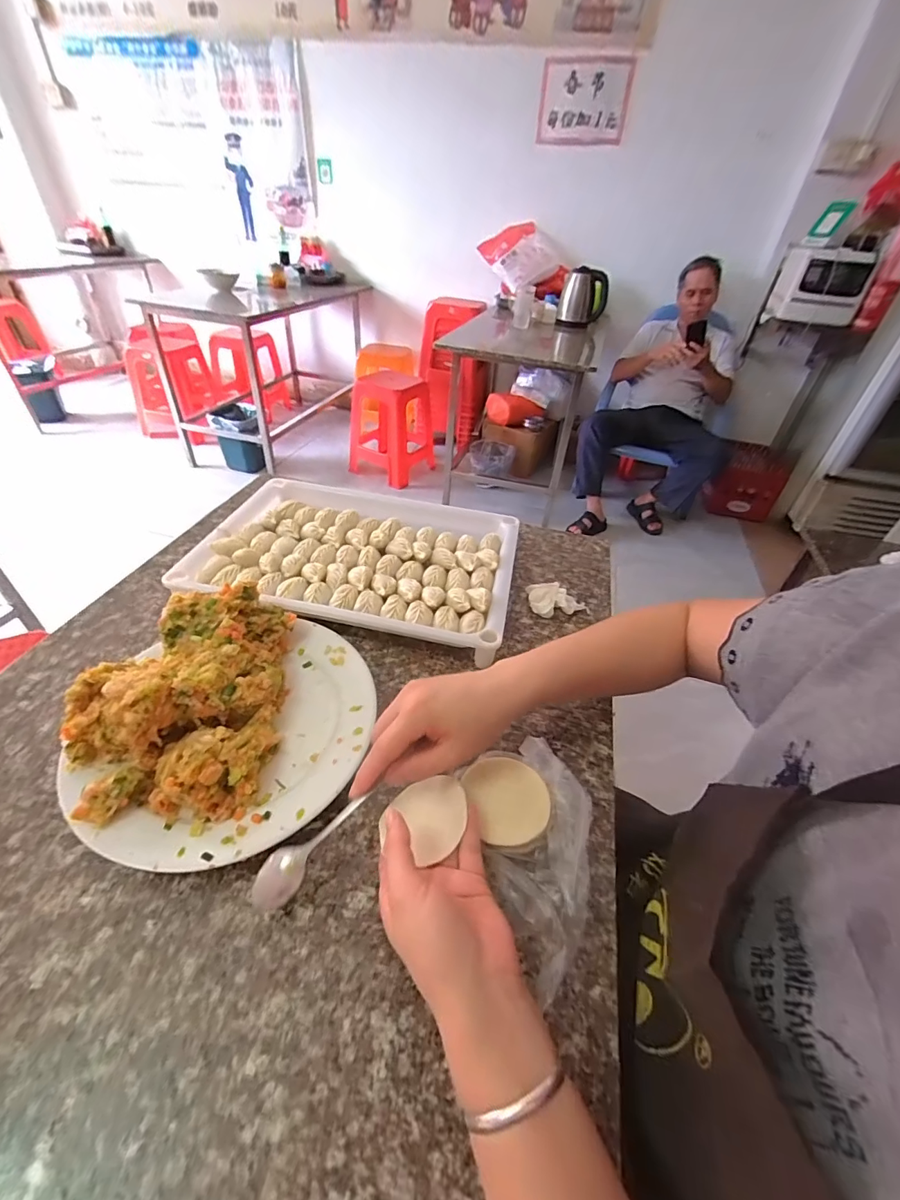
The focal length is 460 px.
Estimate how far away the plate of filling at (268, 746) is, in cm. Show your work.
Edges: (60, 733), (370, 731)
Physical size ≈ 26.6 cm
Apparent size = √((370 - 60)² + (733 - 731)²) = 310 px
Distance from the camera = focal length · physical size / apparent size = 460 · 26.6 / 310 = 39.5 cm
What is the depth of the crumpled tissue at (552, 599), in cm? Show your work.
Edges: (531, 611), (584, 604)
Physical size ≈ 6.7 cm
Apparent size = √((584 - 531)² + (611 - 604)²) = 53 px
Distance from the camera = focal length · physical size / apparent size = 460 · 6.7 / 53 = 58.2 cm
